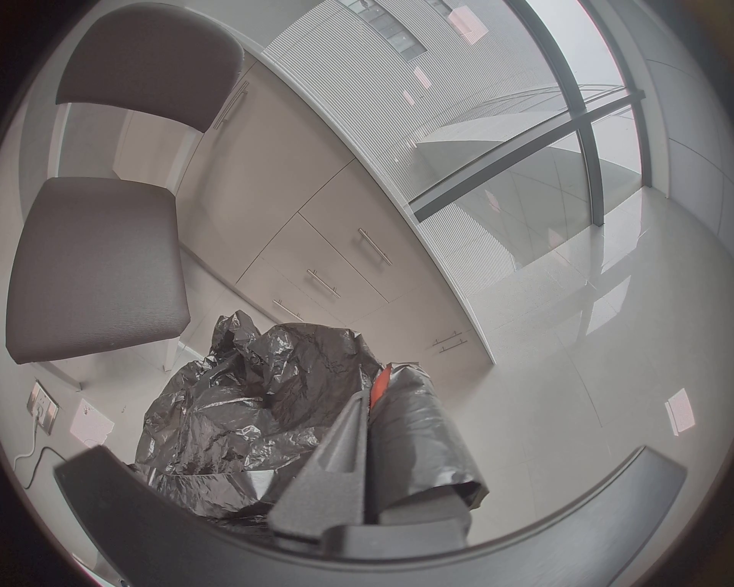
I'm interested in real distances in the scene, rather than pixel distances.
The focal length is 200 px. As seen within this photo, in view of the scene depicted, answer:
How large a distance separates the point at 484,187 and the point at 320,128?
0.92m

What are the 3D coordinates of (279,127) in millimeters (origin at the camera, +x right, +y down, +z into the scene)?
(-218, -411, 373)

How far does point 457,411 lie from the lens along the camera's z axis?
982mm

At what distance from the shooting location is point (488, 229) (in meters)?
1.04

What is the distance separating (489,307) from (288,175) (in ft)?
4.56

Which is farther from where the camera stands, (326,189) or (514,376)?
(514,376)

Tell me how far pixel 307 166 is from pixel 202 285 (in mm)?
673

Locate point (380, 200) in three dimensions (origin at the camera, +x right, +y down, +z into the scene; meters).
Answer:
(0.035, -0.248, 0.498)

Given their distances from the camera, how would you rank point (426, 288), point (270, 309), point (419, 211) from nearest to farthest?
point (426, 288) < point (270, 309) < point (419, 211)

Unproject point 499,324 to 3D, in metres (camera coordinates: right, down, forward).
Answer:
(0.857, 0.203, 1.130)

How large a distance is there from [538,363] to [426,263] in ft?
2.96

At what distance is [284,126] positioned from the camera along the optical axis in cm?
37.3

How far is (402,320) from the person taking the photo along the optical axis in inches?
31.38

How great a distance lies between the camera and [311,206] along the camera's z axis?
51.2 centimetres

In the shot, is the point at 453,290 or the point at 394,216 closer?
the point at 394,216

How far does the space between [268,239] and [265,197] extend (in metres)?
0.14

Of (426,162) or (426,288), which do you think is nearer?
(426,288)

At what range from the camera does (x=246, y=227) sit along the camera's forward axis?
55.4 centimetres

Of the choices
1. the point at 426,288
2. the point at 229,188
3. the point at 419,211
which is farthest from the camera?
the point at 419,211

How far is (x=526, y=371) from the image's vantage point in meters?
0.85

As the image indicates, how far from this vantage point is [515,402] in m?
0.79

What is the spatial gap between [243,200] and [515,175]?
1277 mm

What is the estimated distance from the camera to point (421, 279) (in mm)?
659
